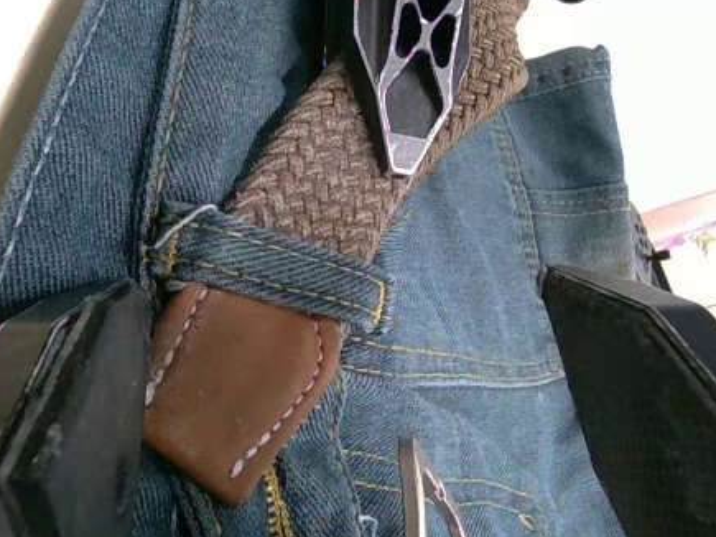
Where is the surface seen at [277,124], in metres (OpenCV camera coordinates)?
(-0.017, -0.029, 0.131)

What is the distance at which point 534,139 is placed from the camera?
342mm

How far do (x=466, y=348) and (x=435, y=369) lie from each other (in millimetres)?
33

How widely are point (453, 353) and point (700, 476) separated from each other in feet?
0.476

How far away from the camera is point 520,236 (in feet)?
1.049

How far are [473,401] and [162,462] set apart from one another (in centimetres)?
13.8

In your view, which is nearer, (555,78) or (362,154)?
(362,154)

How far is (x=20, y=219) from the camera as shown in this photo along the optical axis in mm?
90

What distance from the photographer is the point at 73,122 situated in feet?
0.331

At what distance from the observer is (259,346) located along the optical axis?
10.8 cm

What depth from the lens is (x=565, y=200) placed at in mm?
333

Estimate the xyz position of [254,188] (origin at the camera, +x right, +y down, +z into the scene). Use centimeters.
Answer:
(-1.9, -1.5, 11.8)

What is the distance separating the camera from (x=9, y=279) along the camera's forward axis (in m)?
0.086

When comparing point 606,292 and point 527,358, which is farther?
point 527,358

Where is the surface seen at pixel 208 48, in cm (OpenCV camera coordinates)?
(-2.9, -4.3, 12.3)

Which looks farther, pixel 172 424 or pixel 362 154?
pixel 362 154

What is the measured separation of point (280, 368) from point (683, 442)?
0.060 meters

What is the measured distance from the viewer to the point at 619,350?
8.4 centimetres

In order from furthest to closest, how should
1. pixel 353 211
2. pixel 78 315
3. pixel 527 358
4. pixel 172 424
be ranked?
1. pixel 527 358
2. pixel 353 211
3. pixel 172 424
4. pixel 78 315

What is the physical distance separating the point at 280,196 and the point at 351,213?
0.047ft

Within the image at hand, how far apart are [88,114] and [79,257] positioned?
0.025 m

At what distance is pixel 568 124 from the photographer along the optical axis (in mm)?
336

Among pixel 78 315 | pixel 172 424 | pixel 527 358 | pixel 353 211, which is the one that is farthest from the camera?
pixel 527 358
